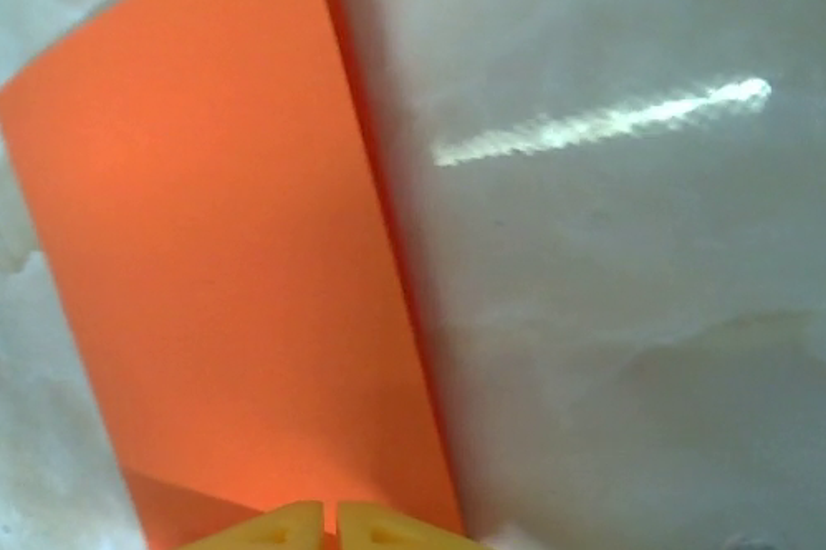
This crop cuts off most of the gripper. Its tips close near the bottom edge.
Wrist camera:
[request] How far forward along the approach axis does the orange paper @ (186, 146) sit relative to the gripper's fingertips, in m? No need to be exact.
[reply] 0.04 meters
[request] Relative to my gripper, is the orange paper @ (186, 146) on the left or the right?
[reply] left
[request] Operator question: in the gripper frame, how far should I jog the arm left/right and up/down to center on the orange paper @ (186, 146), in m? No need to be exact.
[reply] left by 0.02 meters, up by 0.05 meters
